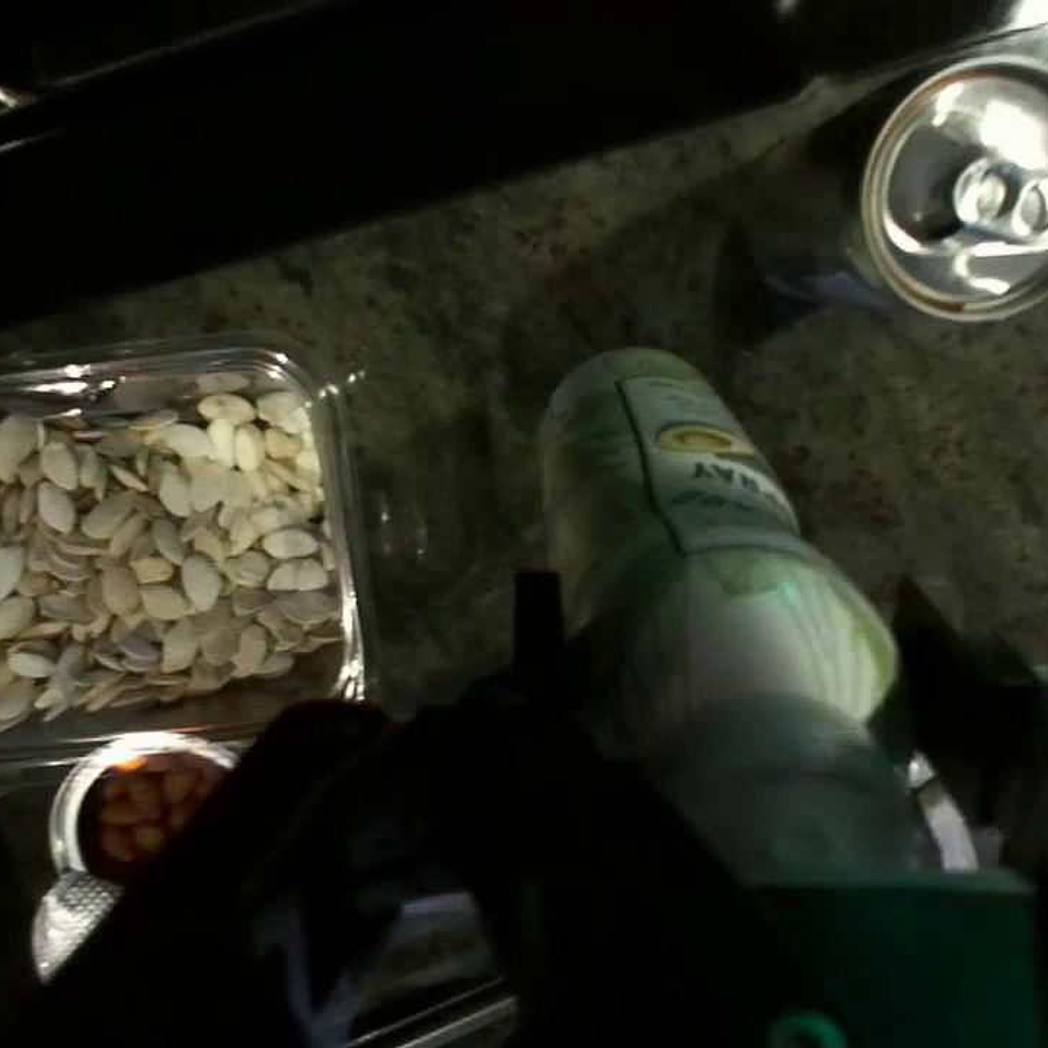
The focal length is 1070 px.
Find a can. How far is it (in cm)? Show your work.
Location: (925, 208)
Endpoints: (927, 72), (927, 313)
Size in pixels = 313 - 72 = 241 px
True size ≈ 5.1 cm
Depth = focal length * true size / size in pixels = 1070 * 5.1 / 241 = 22.6 cm
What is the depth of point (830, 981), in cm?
8.1
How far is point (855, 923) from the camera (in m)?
0.09
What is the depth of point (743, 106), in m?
0.37
